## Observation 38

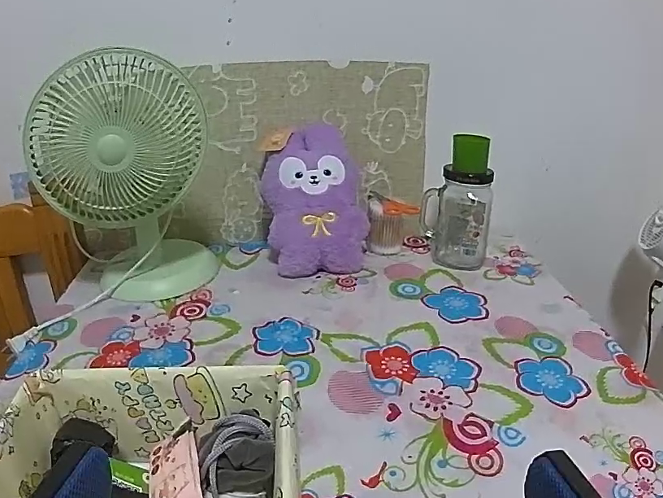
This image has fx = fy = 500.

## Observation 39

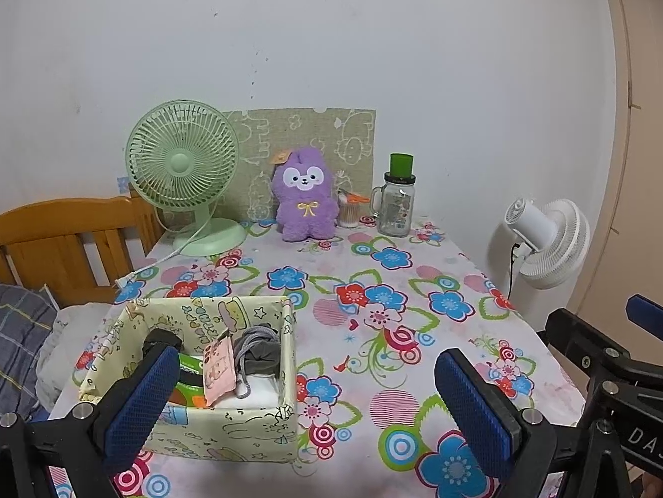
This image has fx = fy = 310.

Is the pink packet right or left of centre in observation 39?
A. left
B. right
A
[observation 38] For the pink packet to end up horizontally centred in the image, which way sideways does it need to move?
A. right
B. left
A
